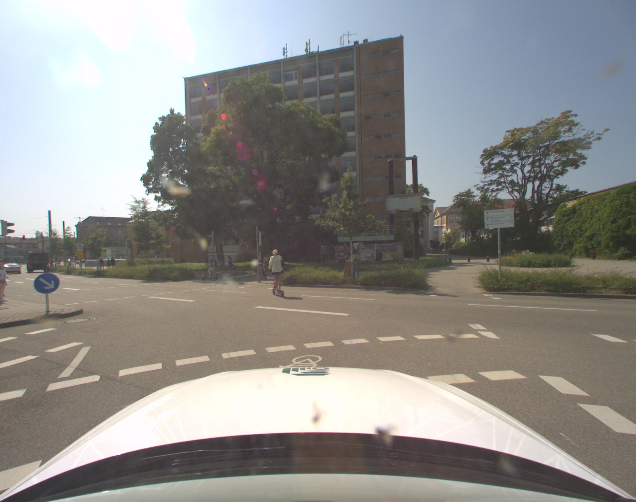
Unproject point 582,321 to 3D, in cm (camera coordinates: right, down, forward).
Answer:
(598, 159, 687)

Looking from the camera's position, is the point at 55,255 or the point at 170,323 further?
the point at 55,255

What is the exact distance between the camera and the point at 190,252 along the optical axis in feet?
148

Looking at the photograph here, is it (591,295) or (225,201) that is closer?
(591,295)

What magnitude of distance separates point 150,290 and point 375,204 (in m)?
42.9

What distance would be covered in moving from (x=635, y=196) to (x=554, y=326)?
26.5 meters

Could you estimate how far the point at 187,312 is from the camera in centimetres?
823

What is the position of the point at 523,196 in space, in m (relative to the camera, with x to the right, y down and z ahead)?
(27.30, -7.23, 40.33)

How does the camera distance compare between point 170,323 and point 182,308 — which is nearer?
point 170,323

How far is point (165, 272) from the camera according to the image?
2154cm

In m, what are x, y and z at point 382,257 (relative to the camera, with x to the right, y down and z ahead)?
(5.31, 0.58, 24.70)

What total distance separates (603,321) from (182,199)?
87.3 ft

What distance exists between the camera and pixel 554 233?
31.7 meters

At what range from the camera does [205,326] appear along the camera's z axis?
6.47 m

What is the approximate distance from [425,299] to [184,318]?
793 cm

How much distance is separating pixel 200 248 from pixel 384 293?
38976 mm

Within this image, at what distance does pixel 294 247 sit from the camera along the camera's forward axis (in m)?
33.7

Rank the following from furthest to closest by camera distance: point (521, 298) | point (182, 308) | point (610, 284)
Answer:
1. point (610, 284)
2. point (521, 298)
3. point (182, 308)

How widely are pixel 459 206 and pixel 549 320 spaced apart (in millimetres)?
45749

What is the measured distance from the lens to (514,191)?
43.6 metres

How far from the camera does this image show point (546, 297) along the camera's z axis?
10.6 meters

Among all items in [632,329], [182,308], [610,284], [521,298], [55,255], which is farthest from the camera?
[55,255]

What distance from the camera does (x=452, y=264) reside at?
25.3 meters
